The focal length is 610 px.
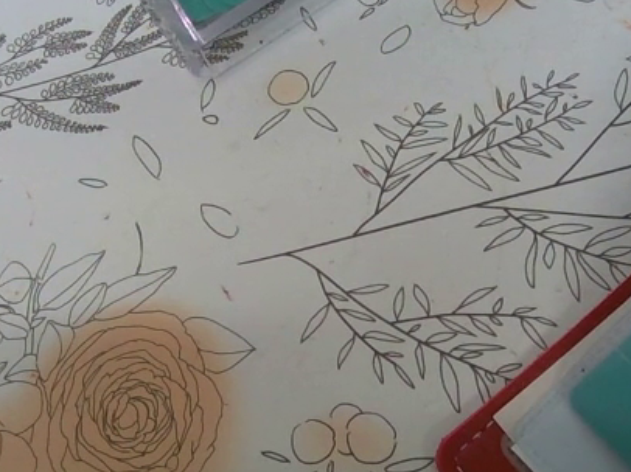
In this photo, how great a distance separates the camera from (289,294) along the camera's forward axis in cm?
12.1

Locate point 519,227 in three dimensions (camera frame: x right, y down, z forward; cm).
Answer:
(3.9, -0.2, 11.7)

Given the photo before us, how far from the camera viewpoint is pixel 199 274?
0.127 meters

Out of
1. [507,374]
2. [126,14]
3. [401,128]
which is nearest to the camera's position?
[507,374]

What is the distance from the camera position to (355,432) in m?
0.109

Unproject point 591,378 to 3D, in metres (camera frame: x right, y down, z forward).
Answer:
(0.044, 0.023, 0.095)

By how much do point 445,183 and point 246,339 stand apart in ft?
0.165

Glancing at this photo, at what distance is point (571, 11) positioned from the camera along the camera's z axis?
132 millimetres

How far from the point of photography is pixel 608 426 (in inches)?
3.69

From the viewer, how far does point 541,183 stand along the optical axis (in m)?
0.119

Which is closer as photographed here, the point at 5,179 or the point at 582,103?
the point at 582,103

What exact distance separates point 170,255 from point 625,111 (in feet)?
0.317

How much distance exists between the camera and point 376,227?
0.123 metres

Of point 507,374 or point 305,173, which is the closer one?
point 507,374

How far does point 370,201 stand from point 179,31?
5.7cm

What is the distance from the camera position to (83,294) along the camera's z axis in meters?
0.131

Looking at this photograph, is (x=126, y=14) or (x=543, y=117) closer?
(x=543, y=117)

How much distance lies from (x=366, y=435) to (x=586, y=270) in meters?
0.051

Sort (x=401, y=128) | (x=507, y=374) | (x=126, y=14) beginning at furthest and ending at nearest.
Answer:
(x=126, y=14)
(x=401, y=128)
(x=507, y=374)

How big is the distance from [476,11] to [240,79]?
5.4 centimetres

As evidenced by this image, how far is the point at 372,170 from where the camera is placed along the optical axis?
0.419ft

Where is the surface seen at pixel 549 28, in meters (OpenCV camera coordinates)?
(0.050, -0.044, 0.132)
